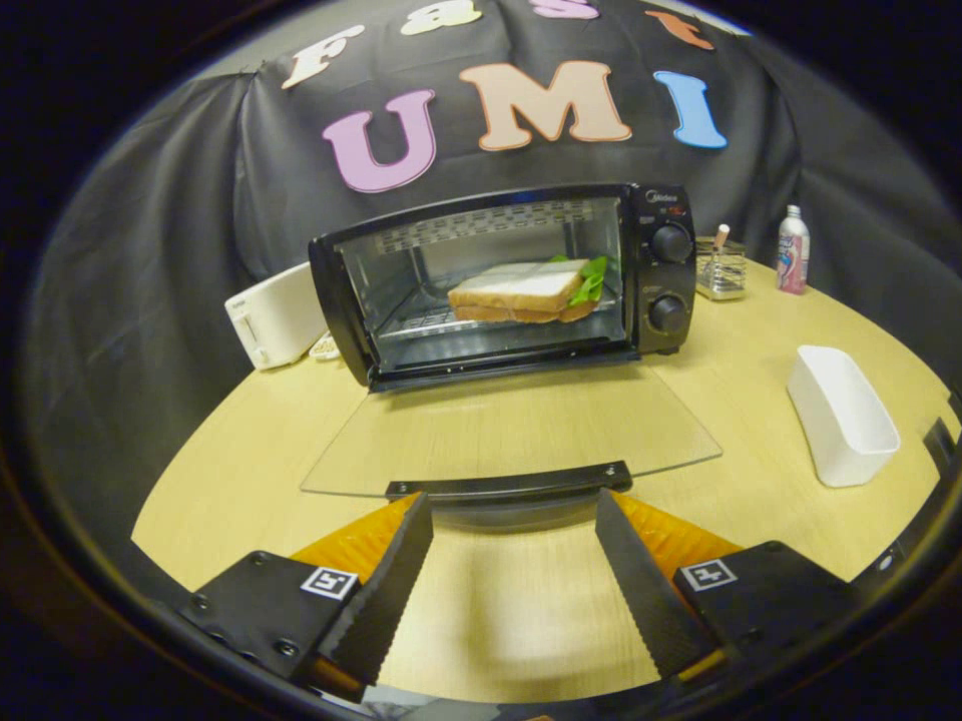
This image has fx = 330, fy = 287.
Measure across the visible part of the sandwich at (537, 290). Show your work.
True span ≈ 13.6 cm
Edge pixels: (448, 293), (601, 288)
Apparent span = √((601 − 448)² + (293 − 288)²) = 153 px
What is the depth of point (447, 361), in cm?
30.1
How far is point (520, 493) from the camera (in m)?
0.168
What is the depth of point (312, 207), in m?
0.597
